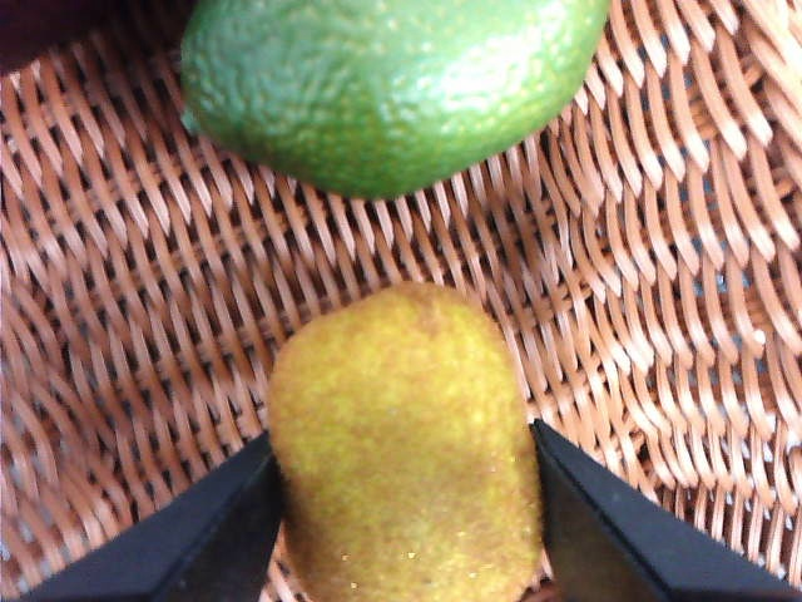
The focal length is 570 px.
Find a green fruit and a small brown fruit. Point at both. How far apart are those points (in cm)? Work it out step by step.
Green fruit: pixel (390, 82), depth ≈ 9.5 cm
Small brown fruit: pixel (404, 439), depth ≈ 9.8 cm
Gap in the image plane ≈ 6.0 cm
Depth gap = 9.8 − 9.5 = 0.3 cm
Distance = √(gap in the image plane² + depth gap²) = √(6.0² + 0.3²) = 6.0 cm
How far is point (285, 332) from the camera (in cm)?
14.5
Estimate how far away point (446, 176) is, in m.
0.112
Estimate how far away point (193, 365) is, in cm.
14.2
